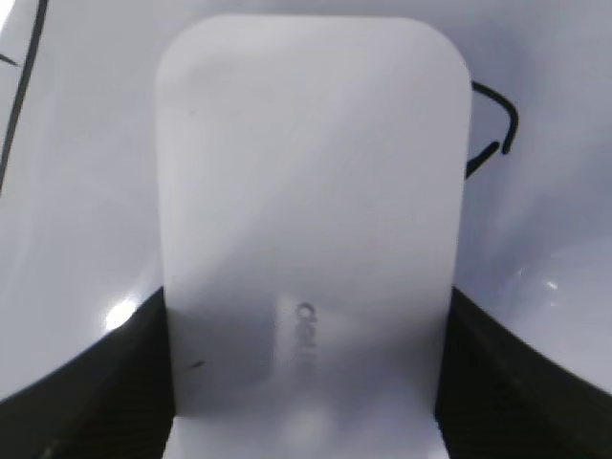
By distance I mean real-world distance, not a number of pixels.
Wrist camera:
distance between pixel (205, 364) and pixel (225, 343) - 7 mm.
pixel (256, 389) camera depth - 103 mm.
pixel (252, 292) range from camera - 96 mm.
